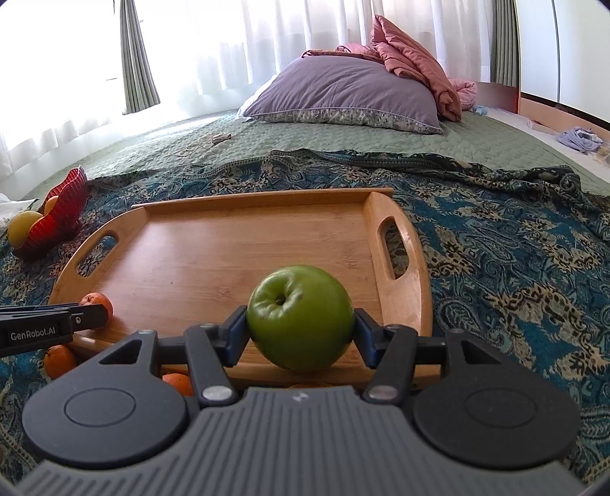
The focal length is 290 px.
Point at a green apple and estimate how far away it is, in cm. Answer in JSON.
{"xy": [299, 314], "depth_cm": 10.8}
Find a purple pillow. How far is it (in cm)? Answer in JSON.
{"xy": [318, 88], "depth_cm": 82.3}
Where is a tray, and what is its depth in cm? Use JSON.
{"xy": [185, 262], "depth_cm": 27.7}
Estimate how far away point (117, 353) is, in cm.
6.9
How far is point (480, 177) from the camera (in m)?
0.40
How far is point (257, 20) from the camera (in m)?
1.21
